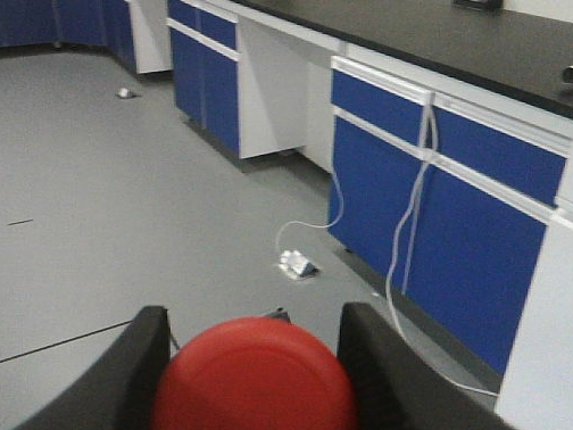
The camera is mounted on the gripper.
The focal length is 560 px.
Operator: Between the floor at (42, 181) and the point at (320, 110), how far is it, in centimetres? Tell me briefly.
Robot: As the crow flies, the point at (320, 110) to the floor at (42, 181) is 122.0 centimetres.
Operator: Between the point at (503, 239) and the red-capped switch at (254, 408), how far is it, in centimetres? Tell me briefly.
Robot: As the crow flies, the red-capped switch at (254, 408) to the point at (503, 239) is 127.8 centimetres.
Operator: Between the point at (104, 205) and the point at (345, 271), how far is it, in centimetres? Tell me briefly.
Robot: As the crow flies, the point at (345, 271) to the point at (104, 205) is 99.0 centimetres.
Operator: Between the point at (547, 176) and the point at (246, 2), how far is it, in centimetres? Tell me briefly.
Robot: As the crow flies, the point at (246, 2) to the point at (547, 176) is 127.8 centimetres.
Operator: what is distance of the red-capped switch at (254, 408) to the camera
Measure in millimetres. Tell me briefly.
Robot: Relative to the camera, the red-capped switch at (254, 408) sits at a depth of 98 millimetres.
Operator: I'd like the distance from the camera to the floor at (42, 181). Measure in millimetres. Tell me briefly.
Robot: Relative to the camera, the floor at (42, 181) sits at a depth of 2343 millimetres.
